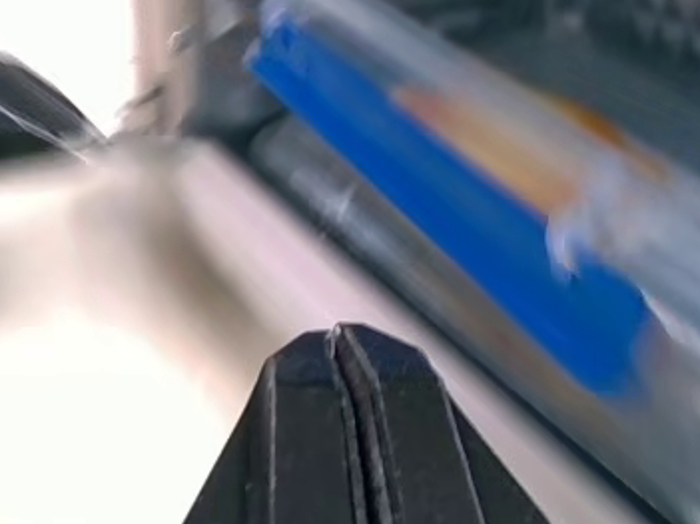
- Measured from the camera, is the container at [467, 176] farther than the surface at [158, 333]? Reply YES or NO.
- NO
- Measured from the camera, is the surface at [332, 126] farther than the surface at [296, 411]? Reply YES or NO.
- YES
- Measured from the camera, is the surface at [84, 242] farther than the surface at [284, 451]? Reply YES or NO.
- YES
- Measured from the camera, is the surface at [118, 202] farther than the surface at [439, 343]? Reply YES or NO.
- YES
